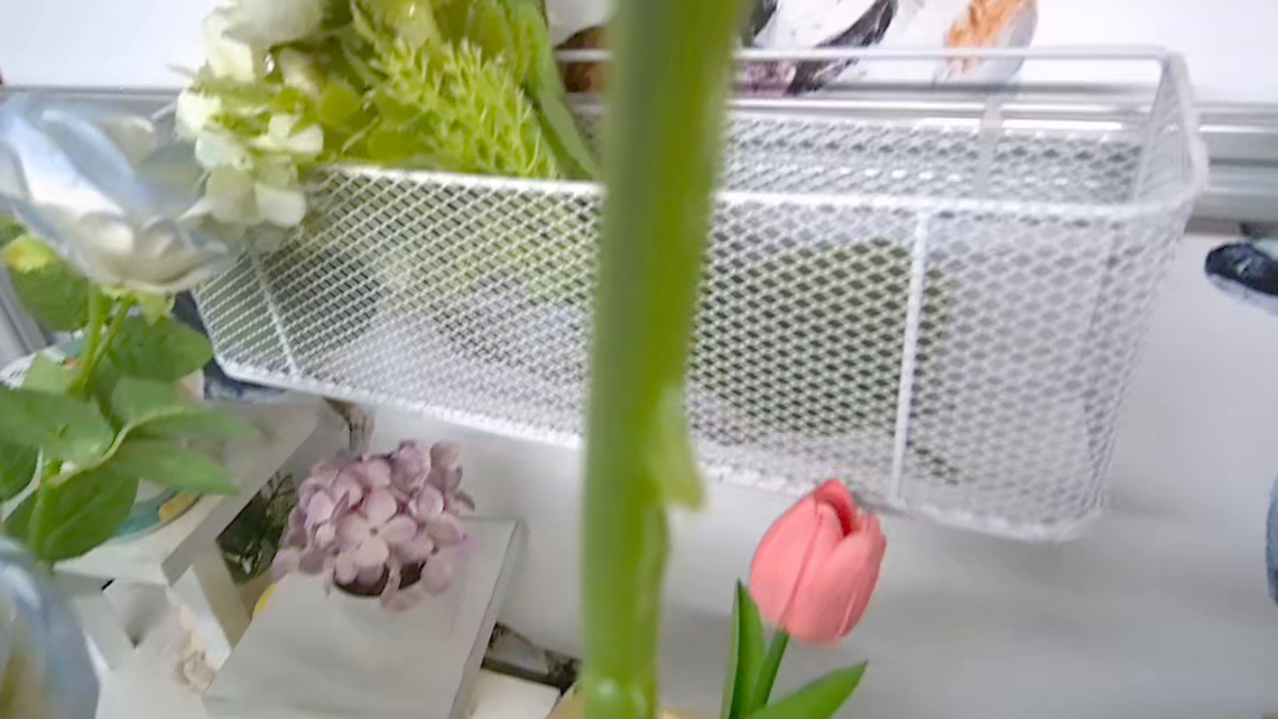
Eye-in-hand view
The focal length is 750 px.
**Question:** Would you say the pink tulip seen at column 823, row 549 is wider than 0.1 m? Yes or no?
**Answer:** No.

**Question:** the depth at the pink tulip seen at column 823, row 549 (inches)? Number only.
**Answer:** 8.9

